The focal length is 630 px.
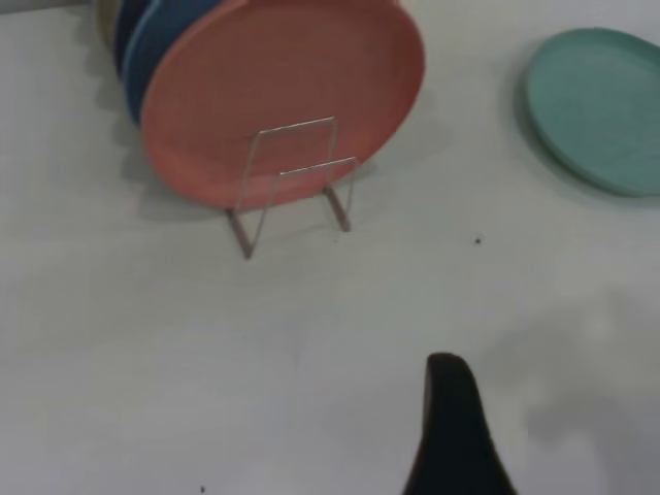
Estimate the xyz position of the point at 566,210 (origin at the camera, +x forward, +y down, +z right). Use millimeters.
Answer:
(541, -38, 196)

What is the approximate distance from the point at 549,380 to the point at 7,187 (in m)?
0.42

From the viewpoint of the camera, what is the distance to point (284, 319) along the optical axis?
45.2 cm

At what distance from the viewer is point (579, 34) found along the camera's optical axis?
0.62m

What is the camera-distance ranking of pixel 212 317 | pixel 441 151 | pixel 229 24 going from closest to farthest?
pixel 229 24
pixel 212 317
pixel 441 151

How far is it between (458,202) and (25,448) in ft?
1.19

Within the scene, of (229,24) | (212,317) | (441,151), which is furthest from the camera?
(441,151)

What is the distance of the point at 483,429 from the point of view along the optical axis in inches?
3.90

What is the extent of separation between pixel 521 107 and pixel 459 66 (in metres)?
0.07

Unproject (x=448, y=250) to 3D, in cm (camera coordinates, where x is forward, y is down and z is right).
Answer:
(50.5, -0.4, 8.9)

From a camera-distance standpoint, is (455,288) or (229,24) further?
(455,288)

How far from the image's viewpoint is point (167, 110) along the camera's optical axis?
38.0 centimetres

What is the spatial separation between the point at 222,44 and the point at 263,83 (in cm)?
4.3

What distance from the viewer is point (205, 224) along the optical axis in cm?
48.0

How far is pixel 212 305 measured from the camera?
1.470ft

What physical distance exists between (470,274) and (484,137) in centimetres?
14.6

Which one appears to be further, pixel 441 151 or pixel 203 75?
pixel 441 151

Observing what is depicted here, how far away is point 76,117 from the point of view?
20.08 inches

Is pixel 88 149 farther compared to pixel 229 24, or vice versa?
pixel 88 149

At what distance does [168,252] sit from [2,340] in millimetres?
121

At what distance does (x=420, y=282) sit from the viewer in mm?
486

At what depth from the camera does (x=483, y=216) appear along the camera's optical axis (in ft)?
1.73

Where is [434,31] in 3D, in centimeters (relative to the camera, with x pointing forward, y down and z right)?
(63.7, -22.4, 9.8)
